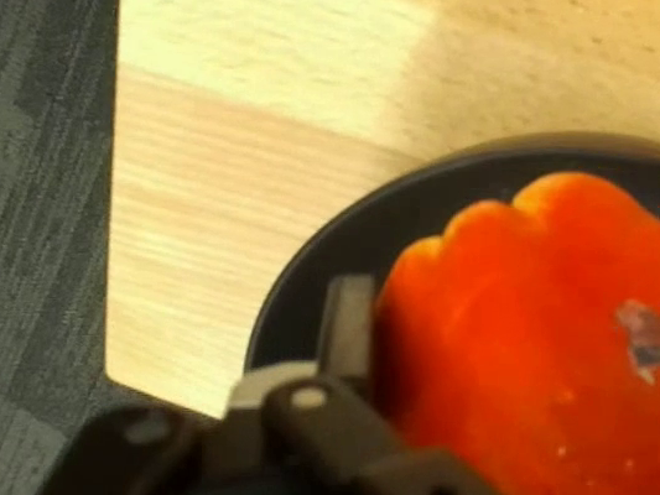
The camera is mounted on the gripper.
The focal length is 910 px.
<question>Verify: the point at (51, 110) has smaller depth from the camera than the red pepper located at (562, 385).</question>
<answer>no</answer>
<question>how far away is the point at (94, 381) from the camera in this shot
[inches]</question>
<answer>approximately 56.0 inches</answer>
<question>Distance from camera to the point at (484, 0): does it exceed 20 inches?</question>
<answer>no</answer>
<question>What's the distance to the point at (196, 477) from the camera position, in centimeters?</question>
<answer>approximately 10.8 centimeters</answer>
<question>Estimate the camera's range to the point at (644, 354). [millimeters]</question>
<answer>approximately 129 millimeters</answer>
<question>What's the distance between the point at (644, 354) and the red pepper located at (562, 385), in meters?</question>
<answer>approximately 0.014 meters</answer>
